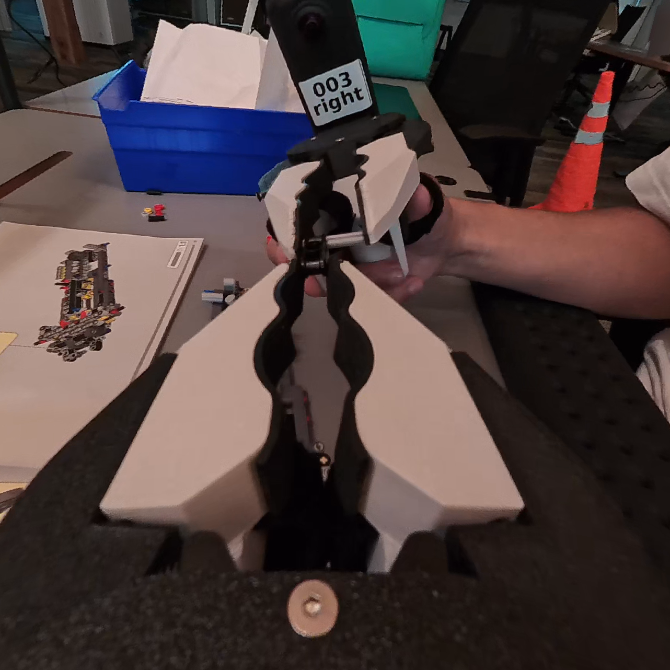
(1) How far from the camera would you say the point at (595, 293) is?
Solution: The point at (595, 293) sits about 346 mm away.
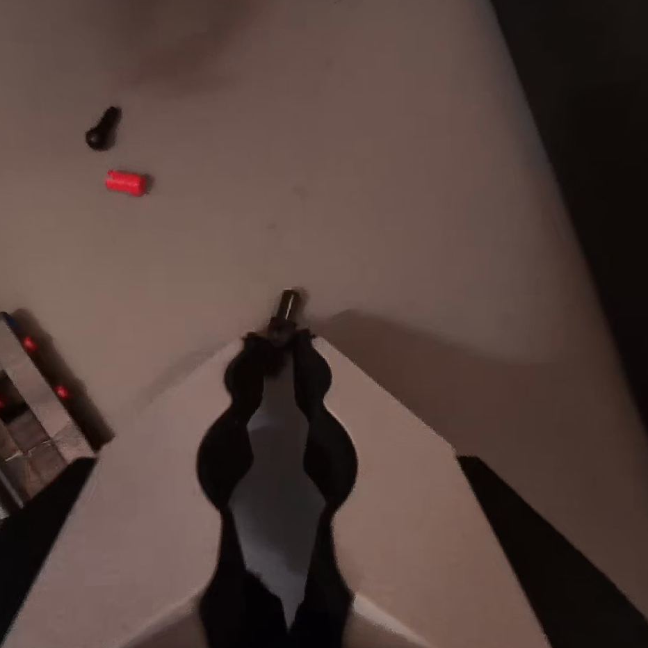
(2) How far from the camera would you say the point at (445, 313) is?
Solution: The point at (445, 313) sits about 156 mm away.
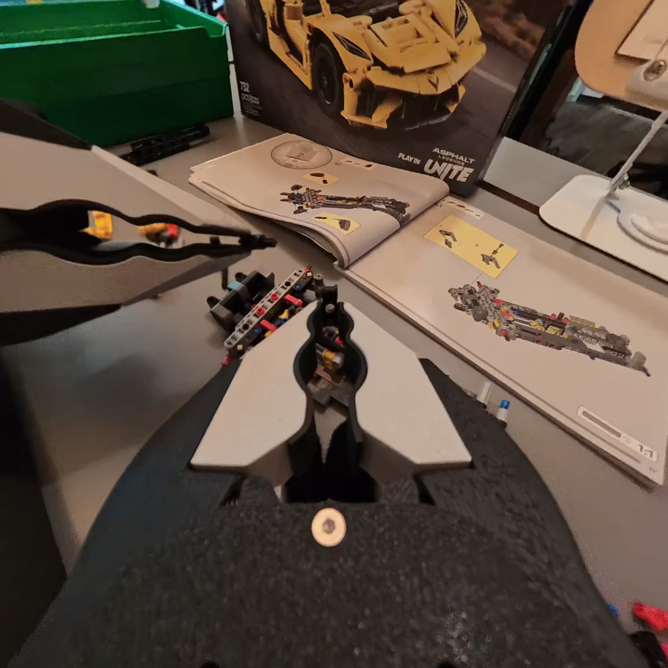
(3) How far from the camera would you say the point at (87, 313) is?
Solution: The point at (87, 313) sits about 123 mm away.
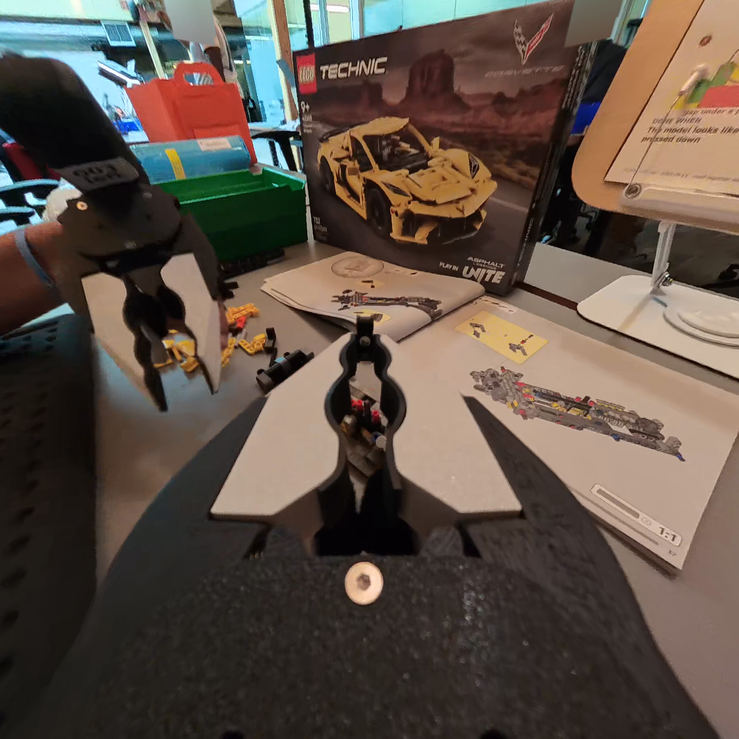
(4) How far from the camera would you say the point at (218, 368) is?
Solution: The point at (218, 368) sits about 218 mm away.
